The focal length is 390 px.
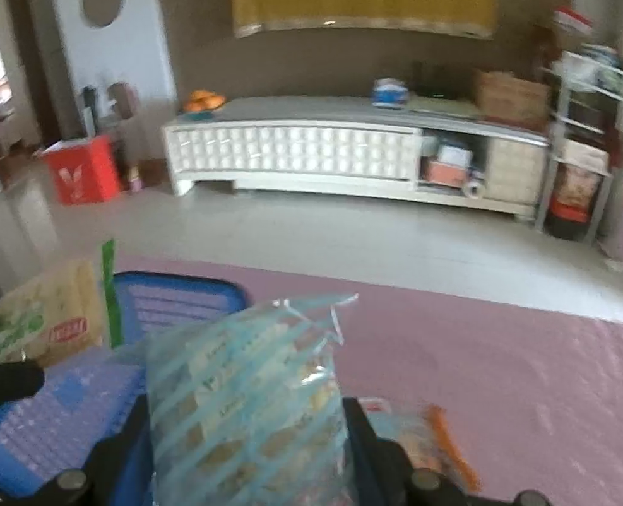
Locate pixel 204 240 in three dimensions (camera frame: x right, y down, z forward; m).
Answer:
(-0.431, -0.057, 1.531)

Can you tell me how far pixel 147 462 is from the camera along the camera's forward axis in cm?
8.3

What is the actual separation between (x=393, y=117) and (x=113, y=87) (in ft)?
5.034

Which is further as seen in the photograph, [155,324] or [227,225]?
[227,225]

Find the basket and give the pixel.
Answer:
(56,418)

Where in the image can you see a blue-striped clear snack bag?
[246,444]

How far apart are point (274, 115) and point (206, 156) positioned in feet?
1.272

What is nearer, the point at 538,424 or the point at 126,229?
the point at 538,424

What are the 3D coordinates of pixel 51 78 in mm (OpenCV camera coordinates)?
(-2234, -1699, 2663)

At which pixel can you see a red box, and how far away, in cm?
(82,169), 177.6 cm

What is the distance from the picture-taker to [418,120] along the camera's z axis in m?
1.469

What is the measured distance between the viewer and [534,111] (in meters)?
1.378

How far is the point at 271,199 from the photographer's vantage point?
1785 millimetres

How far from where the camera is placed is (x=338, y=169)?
1666 mm

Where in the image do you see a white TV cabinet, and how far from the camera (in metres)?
(341, 147), 1.606 metres

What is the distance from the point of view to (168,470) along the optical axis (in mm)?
80

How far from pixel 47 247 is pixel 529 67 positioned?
98.83 inches

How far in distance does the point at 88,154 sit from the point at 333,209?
49.99 inches

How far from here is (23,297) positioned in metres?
0.150

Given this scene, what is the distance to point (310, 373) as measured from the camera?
0.330 ft

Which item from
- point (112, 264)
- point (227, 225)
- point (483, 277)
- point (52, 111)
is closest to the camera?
point (112, 264)
